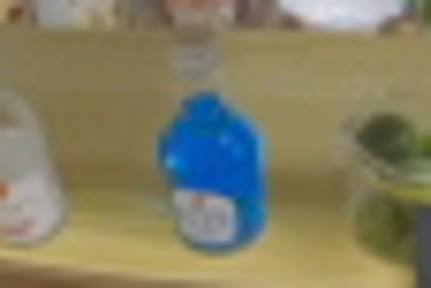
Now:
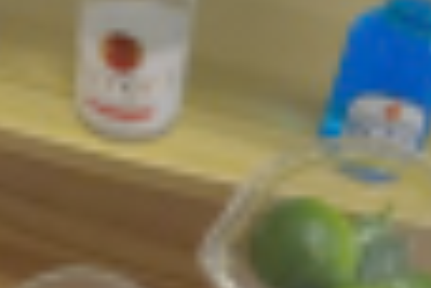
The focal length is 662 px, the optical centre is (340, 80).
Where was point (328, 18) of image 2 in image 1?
hidden
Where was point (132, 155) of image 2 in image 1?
[31, 256]
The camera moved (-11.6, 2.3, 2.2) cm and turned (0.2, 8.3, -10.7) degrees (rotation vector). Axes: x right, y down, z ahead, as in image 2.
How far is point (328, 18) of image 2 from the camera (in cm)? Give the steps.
In image 1: hidden, so can't triangulate
Depth ~ 32.9 cm
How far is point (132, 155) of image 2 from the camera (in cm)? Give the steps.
In image 1: (31, 256)
Lens distortion: too large to triangulate
Depth ~ 22.1 cm
